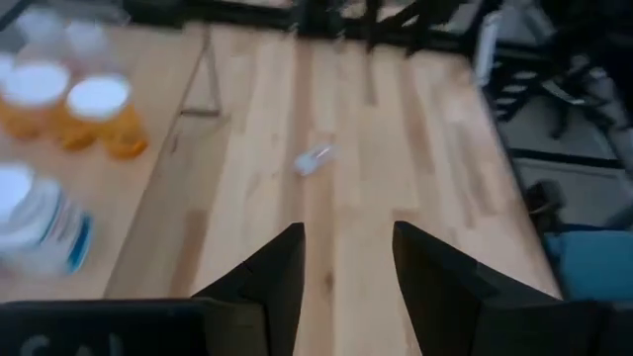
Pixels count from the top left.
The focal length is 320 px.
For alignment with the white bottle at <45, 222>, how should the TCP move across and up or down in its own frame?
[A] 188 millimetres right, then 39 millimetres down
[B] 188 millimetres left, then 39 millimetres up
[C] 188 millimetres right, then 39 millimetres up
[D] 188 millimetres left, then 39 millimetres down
[D] 188 millimetres left, then 39 millimetres down
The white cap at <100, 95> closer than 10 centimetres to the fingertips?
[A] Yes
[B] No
[B] No
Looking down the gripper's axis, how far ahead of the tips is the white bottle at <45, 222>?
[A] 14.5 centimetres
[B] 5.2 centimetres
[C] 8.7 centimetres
[C] 8.7 centimetres
